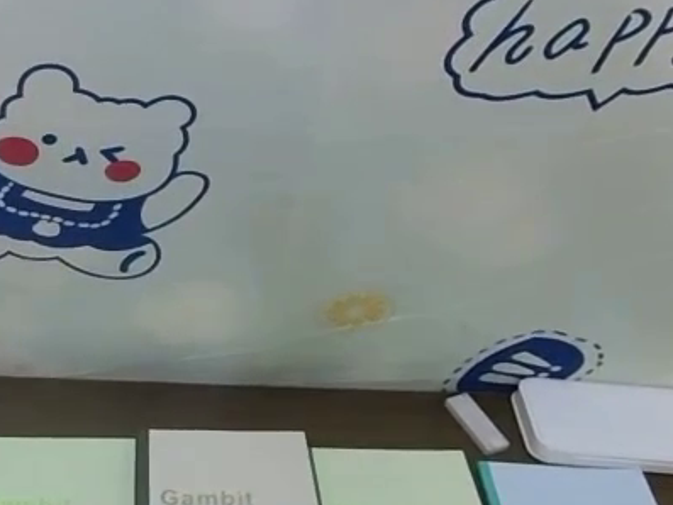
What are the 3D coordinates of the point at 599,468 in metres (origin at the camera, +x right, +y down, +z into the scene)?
(0.229, 0.214, 0.774)

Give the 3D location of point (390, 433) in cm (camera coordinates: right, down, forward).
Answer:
(4.7, 18.5, 75.7)

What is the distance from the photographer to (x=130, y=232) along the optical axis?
0.581m

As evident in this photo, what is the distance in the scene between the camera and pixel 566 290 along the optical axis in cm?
71.7

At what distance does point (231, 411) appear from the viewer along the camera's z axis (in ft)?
2.387

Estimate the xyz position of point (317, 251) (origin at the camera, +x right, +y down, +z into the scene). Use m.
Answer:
(-0.015, -0.001, 0.617)

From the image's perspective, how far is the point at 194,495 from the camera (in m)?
0.636

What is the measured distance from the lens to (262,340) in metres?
0.693

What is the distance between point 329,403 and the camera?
77.3cm

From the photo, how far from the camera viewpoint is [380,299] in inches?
26.73

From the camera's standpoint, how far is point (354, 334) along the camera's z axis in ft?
2.330

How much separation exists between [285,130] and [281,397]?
1.136 feet

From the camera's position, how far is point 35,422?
66.8 centimetres

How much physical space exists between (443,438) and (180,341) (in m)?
0.265
